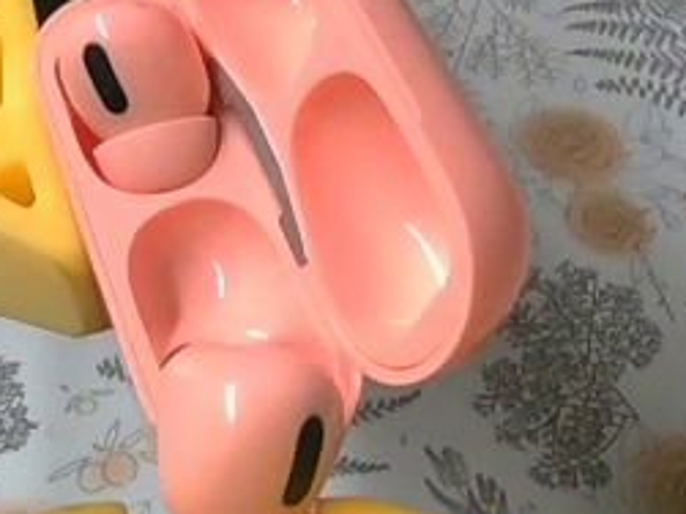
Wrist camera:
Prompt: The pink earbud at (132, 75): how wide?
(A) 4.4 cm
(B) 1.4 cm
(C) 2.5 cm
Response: B

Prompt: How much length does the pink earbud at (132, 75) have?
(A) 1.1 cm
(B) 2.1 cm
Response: B

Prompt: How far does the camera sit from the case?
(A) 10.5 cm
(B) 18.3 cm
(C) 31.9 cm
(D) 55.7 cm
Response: A

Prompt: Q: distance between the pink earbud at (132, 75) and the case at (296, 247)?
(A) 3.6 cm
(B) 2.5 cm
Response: B

